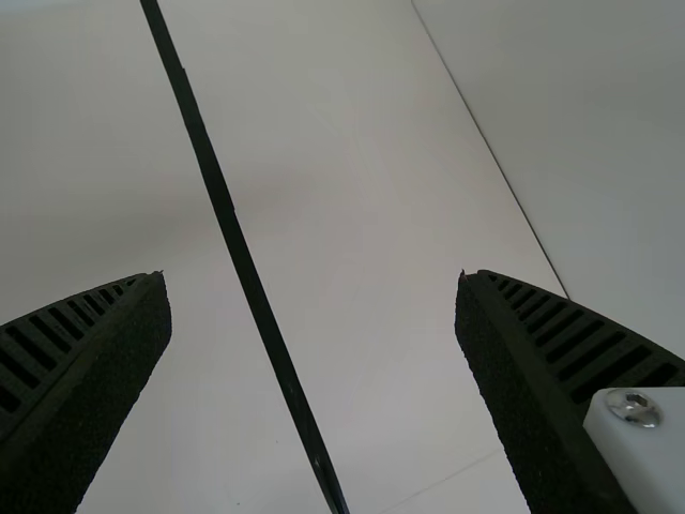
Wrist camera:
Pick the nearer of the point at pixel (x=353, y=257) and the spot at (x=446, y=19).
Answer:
the point at pixel (x=353, y=257)
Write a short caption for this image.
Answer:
Open gripper facing a pale surface with a dark strip
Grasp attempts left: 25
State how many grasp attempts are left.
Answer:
There are 25 grasp attempts left.
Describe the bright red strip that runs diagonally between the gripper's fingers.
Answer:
The strip running diagonally between the fingers is black or very dark, not bright red.
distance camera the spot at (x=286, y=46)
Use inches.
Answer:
19.3 in
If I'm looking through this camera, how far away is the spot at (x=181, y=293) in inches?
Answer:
15.4 in
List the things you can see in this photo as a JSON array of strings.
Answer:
["left gripper finger", "right gripper finger", "dark diagonal strip", "pale flat surface", "thin dark seam line", "white part with a metal screw"]
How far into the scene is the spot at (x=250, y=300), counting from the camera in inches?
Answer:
15.7 in
